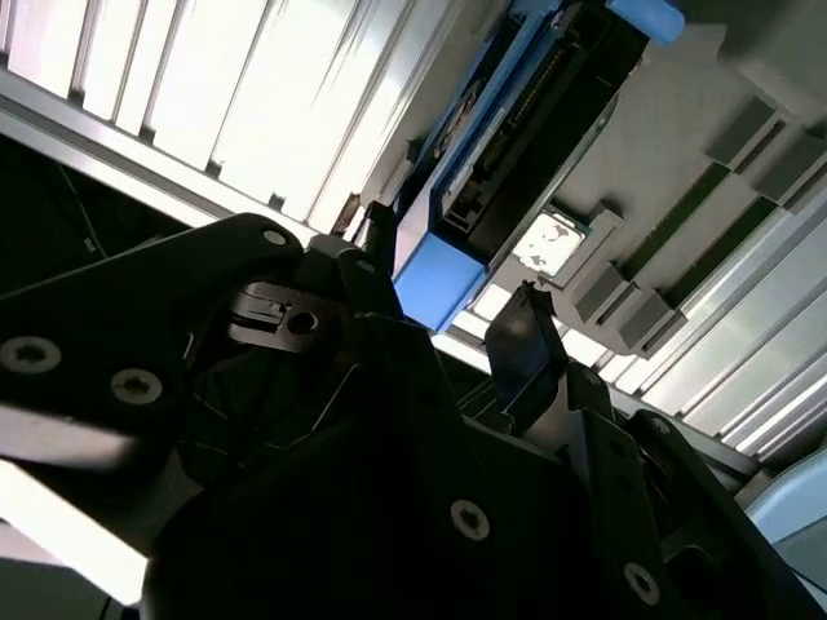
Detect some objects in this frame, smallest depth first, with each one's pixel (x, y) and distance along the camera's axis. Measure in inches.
1. blue and black device: [547, 70]; 4.9 in
2. light blue plastic object: [438, 280]; 5.8 in
3. light blue plastic object: [796, 499]; 14.1 in

